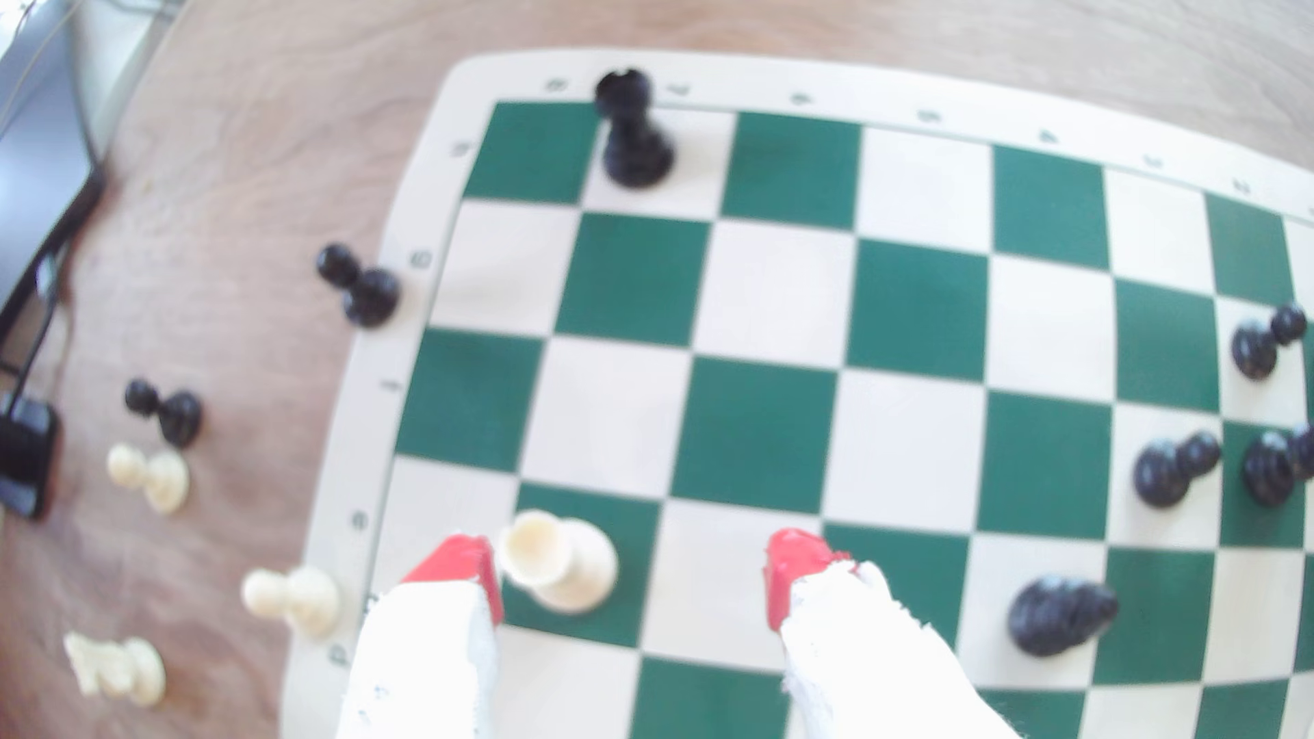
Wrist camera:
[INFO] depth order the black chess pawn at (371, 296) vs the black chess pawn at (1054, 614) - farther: the black chess pawn at (371, 296)
